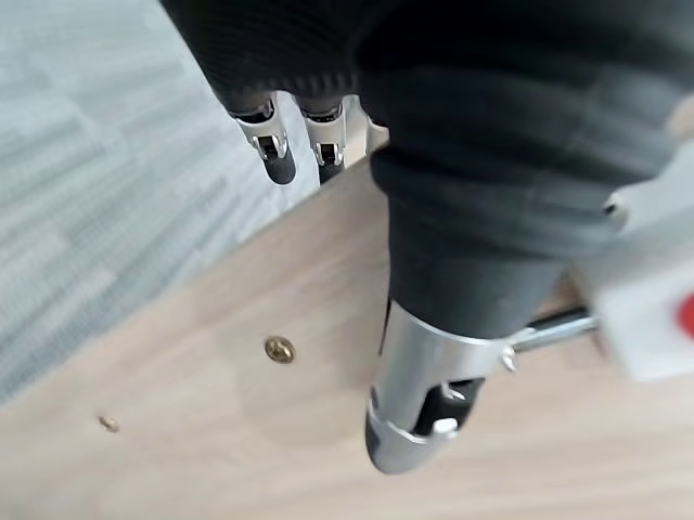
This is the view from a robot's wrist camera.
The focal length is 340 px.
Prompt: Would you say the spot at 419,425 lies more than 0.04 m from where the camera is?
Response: yes

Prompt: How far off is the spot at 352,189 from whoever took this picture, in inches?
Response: 2.8

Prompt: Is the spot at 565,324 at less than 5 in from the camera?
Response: yes

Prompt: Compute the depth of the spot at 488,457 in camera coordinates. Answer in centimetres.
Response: 10.1

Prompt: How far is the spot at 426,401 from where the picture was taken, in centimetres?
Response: 6.7

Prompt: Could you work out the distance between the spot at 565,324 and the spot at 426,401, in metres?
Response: 0.034

